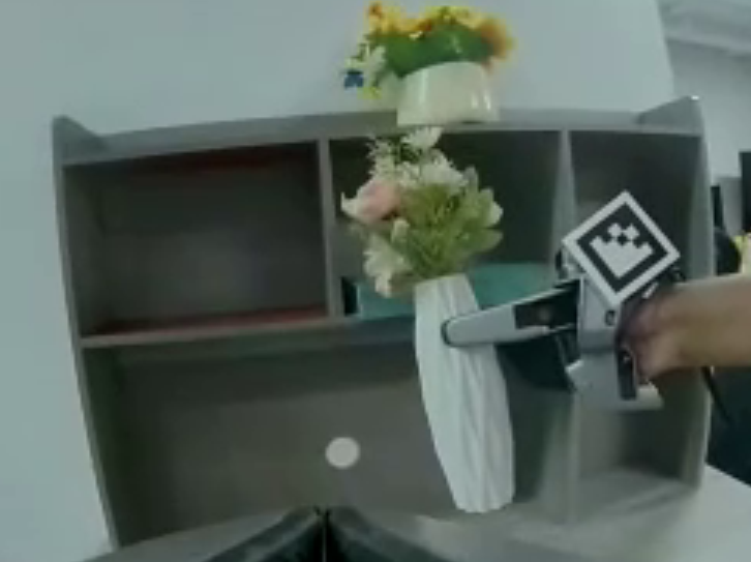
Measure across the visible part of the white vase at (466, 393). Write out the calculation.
True size ≈ 6.8 cm
Endpoints: (423, 402), (502, 387)
Size in pixels = √((502 - 423)² + (402 - 387)²) = 80 px
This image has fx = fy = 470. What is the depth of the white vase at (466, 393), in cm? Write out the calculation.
Depth = focal length × true size / size in pixels = 470 × 6.8 / 80 = 40.0 cm
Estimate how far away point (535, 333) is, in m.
0.33
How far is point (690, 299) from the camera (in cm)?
29.6
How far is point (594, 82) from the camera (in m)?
0.69
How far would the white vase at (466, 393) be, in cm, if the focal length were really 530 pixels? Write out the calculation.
Depth = focal length × true size / size in pixels = 530 × 6.8 / 80 = 45.0 cm
